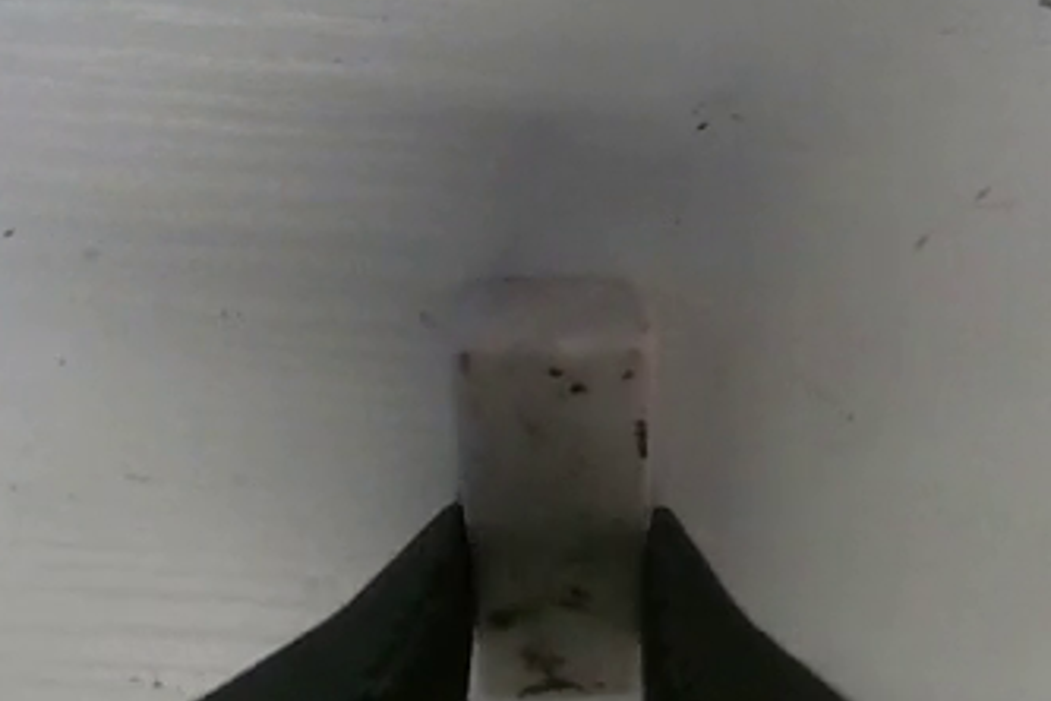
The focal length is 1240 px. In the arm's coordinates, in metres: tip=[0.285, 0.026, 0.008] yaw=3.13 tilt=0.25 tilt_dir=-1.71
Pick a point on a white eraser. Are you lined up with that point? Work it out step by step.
White eraser: pixel (553, 412)
Spot straight below the gripper: (557, 535)
Gap right in the image ≈ 0.001 m
Gap up in the image ≈ 0.028 m
Image right, in the arm's axes = (cos(yaw), sin(yaw)) = (cos(3.13), sin(3.13)) = (-1.000, 0.012)
Image up, in the arm's axes = (-sin(yaw), cos(yaw)) = (-0.012, -1.000)
Move = gap right × image right + gap up × image up = 0.001 × (-1.000, 0.012) + 0.028 × (-0.012, -1.000) = (-0.001, -0.028) m
Target = tip + move = (0.285, 0.026) + (-0.001, -0.028) = (0.284, -0.002) m
Distance to move = √((-0.001)² + (-0.028)²) = 0.028 m
Lined up (within 0.02 m)? 0.028 ≥ 0.02, so no
